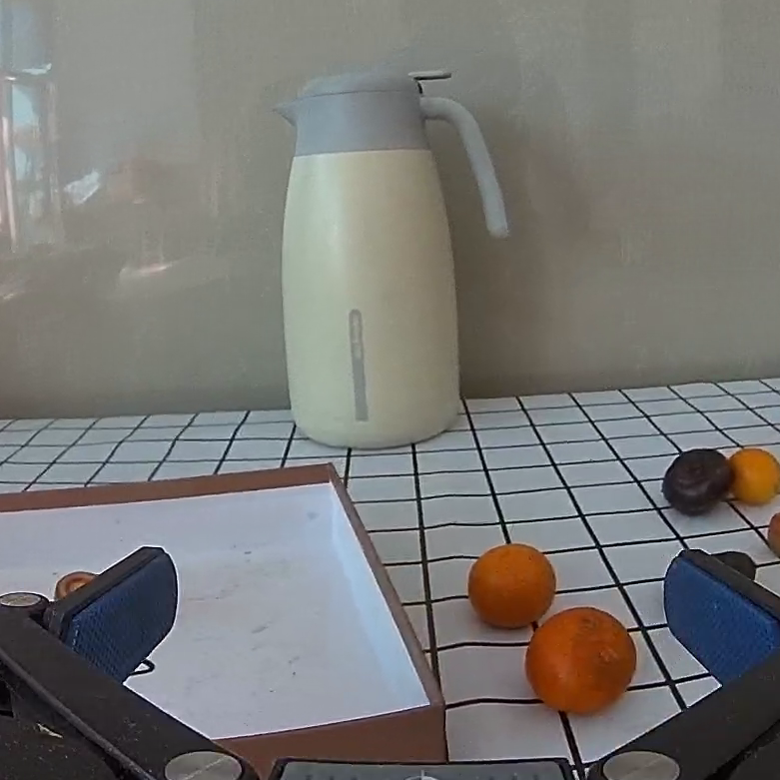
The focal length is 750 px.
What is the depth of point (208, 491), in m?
0.393
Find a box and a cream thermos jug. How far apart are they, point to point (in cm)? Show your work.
Box: at (293, 652), depth: about 31.0 cm
Cream thermos jug: at (371, 292), depth: about 52.5 cm
Gap in the image plane: about 18.2 cm
Depth gap = 52.5 - 31.0 = 21.5 cm
Distance = sqrt(gap in the image plane^2 + depth gap^2) = sqrt(18.2^2 + 21.5^2) = 28.2 cm
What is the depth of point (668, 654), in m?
0.295
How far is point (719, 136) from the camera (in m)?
0.644
